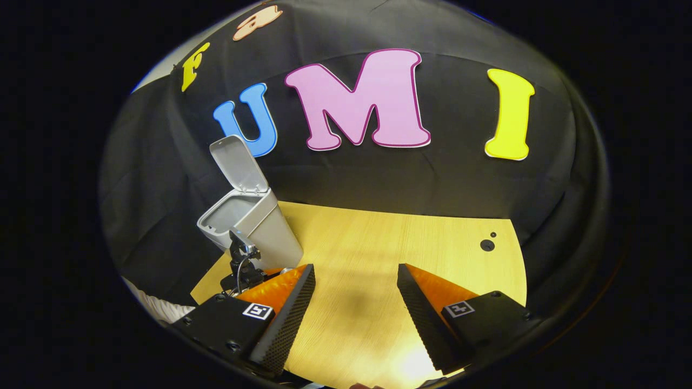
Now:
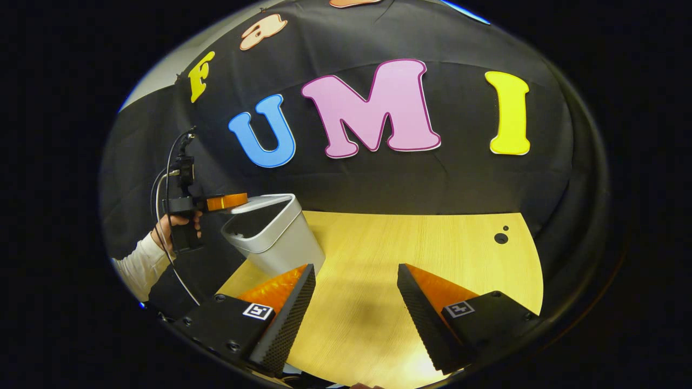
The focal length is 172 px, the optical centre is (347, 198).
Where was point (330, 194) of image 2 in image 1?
[311, 187]
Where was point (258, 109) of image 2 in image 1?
[242, 98]
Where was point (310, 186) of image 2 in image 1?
[290, 178]
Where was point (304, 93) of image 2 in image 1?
[287, 82]
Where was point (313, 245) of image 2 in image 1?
[290, 240]
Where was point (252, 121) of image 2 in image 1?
[235, 110]
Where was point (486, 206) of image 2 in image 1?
[474, 210]
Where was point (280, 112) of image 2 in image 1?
[263, 101]
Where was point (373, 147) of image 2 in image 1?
[356, 140]
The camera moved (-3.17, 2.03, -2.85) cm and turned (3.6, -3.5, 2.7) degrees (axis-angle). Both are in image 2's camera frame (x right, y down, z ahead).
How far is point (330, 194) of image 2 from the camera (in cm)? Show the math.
In image 1: (311, 187)
Lens distortion: small
Without the rotation = (311, 187) rotated by (-3.6, 3.5, -2.7) degrees = (322, 199)
Parallax in x = 322 − 330 = -8 px, too small to triangulate
Estimated depth ≈ 71.9 cm
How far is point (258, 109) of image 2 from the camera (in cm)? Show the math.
In image 1: (242, 98)
Lens distortion: too large to triangulate
Estimated depth ≈ 52.0 cm
